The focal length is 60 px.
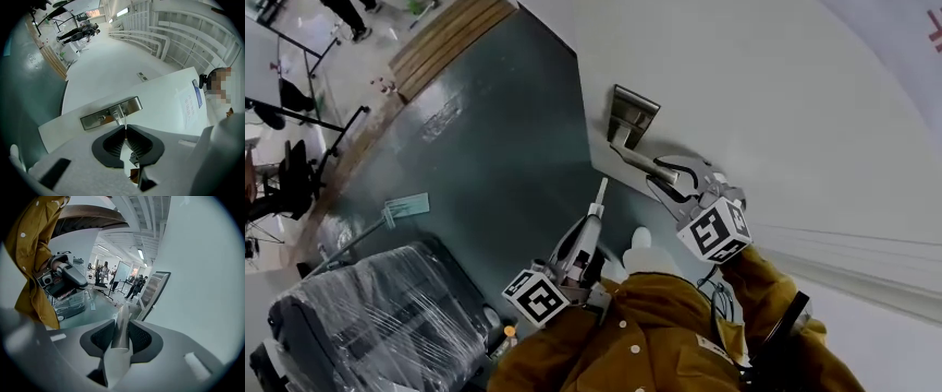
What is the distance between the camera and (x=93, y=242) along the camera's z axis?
168.7 cm

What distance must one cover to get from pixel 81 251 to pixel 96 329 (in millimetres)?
2546

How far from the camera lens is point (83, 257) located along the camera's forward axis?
1741 mm

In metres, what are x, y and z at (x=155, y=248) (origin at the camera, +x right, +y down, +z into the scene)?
(1.253, -1.701, 1.718)

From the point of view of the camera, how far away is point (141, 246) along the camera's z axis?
2.147 m

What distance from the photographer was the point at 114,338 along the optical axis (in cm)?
8.5

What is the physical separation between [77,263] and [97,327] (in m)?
1.057

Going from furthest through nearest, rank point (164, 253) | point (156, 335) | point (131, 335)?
point (164, 253), point (131, 335), point (156, 335)

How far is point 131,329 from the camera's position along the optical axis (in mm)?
89

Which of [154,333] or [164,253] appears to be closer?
[154,333]

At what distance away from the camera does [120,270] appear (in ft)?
7.779

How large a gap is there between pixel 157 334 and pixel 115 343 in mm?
67

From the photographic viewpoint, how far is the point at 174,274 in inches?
2.95

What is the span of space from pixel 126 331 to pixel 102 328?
1.92 inches

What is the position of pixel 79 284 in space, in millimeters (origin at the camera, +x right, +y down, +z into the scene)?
(-130, -24, 151)

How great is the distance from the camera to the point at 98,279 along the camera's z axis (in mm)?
2429

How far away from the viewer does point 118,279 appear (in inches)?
103.13

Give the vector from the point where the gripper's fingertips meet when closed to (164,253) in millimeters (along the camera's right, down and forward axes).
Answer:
(124, -164, 17)

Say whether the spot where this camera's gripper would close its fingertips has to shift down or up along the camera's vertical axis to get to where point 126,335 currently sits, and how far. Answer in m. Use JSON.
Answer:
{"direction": "down", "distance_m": 0.022}

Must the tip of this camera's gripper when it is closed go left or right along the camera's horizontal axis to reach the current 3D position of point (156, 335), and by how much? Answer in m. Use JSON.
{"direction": "right", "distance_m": 0.045}

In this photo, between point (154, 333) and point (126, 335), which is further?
point (126, 335)

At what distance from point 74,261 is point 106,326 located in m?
1.052

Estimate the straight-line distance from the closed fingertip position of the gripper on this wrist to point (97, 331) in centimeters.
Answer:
5.3

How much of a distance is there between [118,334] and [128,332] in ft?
0.064

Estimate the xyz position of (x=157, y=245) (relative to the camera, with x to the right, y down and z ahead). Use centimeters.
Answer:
(119.9, -163.1, 149.4)

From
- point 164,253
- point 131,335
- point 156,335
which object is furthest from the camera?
point 164,253
